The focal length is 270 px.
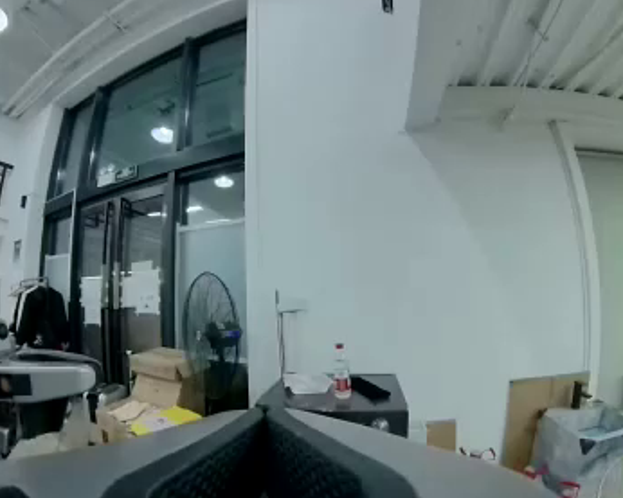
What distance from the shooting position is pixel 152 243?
8.078 ft

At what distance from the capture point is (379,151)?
1806 mm

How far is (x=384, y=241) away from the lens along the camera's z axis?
1701 mm

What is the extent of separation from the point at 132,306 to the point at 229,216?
139.9 cm

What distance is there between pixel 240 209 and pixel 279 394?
1692 mm

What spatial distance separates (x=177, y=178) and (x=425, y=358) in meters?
2.601

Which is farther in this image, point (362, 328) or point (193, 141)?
point (193, 141)

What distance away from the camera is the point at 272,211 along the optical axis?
188.8 centimetres

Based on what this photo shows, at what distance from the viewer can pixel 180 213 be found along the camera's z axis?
2474mm

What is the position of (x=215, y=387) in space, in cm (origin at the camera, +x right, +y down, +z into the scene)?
(-77.2, 113.2, 195.6)

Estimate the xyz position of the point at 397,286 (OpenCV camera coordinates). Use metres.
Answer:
(0.522, 0.222, 1.638)

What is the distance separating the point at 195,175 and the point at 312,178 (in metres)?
1.320

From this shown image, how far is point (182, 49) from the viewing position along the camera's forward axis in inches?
115.18

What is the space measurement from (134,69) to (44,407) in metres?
4.539

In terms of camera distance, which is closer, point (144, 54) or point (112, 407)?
point (112, 407)

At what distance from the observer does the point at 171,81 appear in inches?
114.17

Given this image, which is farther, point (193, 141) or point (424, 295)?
point (193, 141)

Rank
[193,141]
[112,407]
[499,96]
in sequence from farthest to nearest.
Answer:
[193,141], [499,96], [112,407]

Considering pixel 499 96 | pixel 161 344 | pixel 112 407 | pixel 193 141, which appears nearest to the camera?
pixel 112 407

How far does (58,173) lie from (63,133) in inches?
28.70

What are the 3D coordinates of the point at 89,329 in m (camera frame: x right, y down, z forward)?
(-2.595, 0.904, 2.474)

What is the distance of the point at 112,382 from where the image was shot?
223.2 cm

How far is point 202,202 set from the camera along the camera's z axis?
246.0cm
